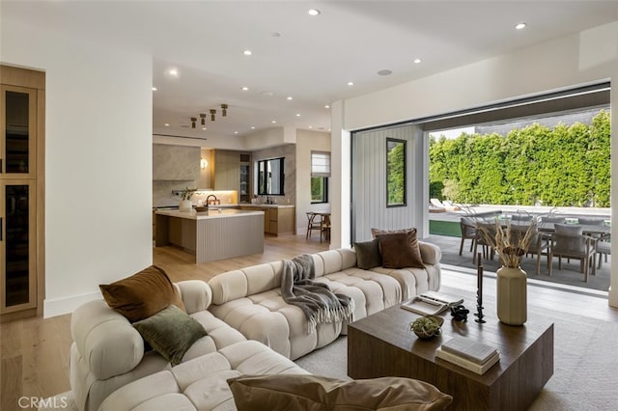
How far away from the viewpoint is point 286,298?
9.18 ft

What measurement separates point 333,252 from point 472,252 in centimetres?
331

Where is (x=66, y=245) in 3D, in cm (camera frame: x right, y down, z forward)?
(-269, 44, 362)

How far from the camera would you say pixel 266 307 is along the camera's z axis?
2.64 meters

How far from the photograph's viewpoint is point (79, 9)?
3.09m

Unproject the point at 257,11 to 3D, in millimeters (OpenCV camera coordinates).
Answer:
(-498, -1874, 3146)

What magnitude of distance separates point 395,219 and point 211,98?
178 inches

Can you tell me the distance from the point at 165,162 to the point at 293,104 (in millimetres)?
4464

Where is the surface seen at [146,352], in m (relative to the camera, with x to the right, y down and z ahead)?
(-0.93, 0.84, 1.87)

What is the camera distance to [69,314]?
3596 millimetres

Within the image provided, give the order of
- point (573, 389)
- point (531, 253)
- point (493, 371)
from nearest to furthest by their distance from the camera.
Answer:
point (493, 371)
point (573, 389)
point (531, 253)

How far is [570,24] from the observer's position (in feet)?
11.3

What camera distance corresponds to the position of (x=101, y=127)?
12.5 ft

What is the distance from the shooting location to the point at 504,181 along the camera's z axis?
5.43 metres

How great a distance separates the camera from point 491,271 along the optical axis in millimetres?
5137

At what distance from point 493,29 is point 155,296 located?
4.14m

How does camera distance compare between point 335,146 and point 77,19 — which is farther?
point 335,146

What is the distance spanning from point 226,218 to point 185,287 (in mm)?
3899

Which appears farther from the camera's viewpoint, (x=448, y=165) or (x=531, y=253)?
(x=448, y=165)

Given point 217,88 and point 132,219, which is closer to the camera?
point 132,219

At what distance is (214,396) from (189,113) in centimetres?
720

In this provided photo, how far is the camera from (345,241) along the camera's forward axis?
6559mm

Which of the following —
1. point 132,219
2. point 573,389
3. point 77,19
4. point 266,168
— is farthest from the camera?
point 266,168
